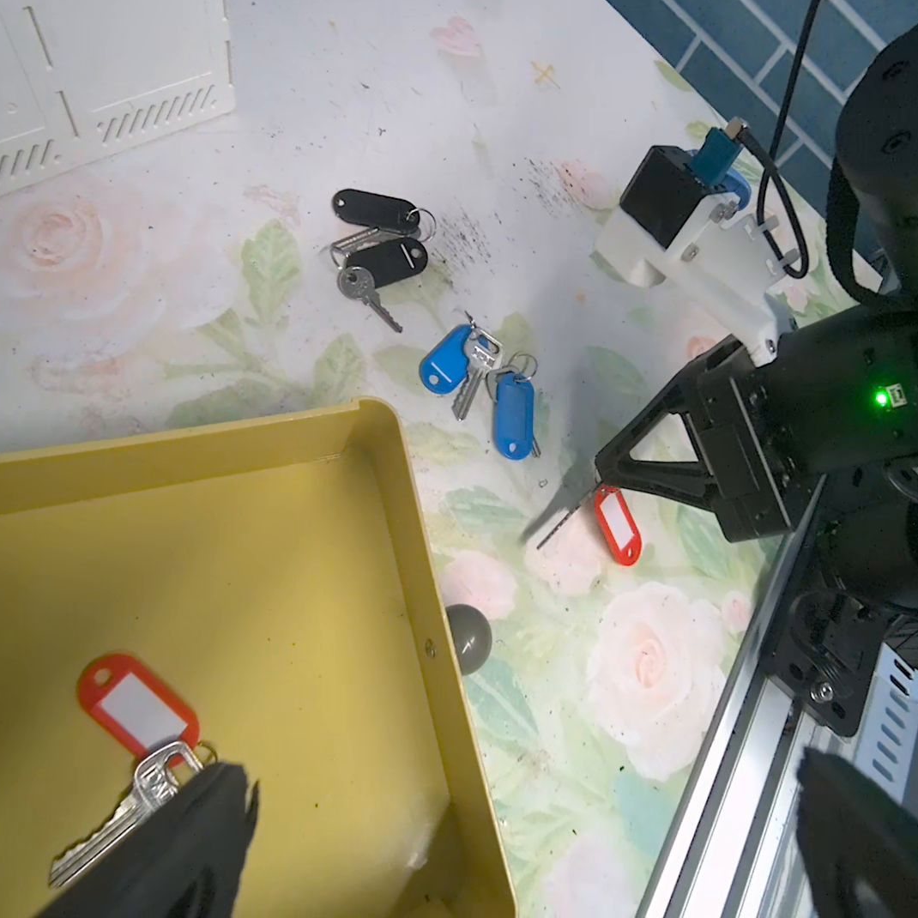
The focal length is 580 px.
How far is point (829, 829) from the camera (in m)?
0.085
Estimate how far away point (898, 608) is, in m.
0.344
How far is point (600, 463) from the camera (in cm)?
30.3
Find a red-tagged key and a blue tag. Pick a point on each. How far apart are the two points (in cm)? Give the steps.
Red-tagged key: at (124, 697), depth ~ 22.2 cm
Blue tag: at (514, 390), depth ~ 32.6 cm
Offset in the image plane ~ 18.9 cm
Depth offset = 32.6 - 22.2 = 10.4 cm
Distance = sqrt(offset in the image plane**2 + depth offset**2) = sqrt(18.9**2 + 10.4**2) = 21.6 cm
